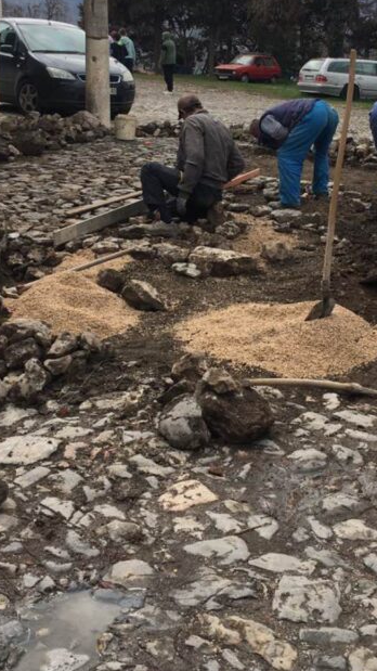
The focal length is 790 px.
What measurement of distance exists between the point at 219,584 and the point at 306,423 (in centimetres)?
122

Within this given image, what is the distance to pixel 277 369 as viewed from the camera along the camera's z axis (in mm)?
4339

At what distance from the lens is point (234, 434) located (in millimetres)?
3619

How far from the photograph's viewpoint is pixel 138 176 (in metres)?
9.91

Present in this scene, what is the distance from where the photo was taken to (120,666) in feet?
8.03

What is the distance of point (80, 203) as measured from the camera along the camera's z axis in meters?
8.46

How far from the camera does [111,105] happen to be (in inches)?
564

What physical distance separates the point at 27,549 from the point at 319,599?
106cm

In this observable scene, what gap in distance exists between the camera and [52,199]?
8.48 m

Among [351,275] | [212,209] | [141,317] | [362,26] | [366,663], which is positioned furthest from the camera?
[362,26]

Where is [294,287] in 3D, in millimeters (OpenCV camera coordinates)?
(784, -355, 5850)

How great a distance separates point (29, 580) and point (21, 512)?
425 millimetres

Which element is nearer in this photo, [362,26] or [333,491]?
[333,491]

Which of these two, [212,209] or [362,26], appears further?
[362,26]

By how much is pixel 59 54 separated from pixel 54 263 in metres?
8.71

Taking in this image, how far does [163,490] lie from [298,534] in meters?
0.60

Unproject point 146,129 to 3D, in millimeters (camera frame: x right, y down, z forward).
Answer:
(-724, -3554, 13499)

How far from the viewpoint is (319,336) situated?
462 centimetres

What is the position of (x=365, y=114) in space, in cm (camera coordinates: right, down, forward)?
(468, -584, 2037)

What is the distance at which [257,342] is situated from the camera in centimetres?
464

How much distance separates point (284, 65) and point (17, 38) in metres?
27.3

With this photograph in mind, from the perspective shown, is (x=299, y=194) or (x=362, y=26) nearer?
(x=299, y=194)

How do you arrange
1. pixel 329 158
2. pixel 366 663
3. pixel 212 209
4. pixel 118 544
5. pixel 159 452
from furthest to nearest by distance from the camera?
pixel 329 158 > pixel 212 209 > pixel 159 452 > pixel 118 544 > pixel 366 663
